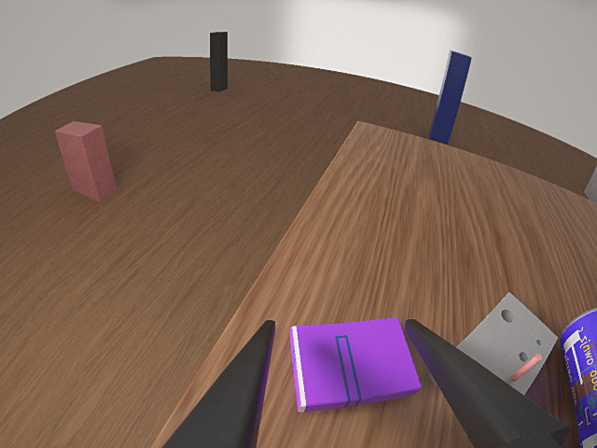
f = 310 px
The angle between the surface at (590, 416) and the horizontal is 88°.
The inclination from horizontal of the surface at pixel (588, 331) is 56°.
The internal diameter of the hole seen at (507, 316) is 11mm.
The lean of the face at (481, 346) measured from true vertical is 90°.
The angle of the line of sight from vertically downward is 51°.
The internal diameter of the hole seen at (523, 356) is 7mm.
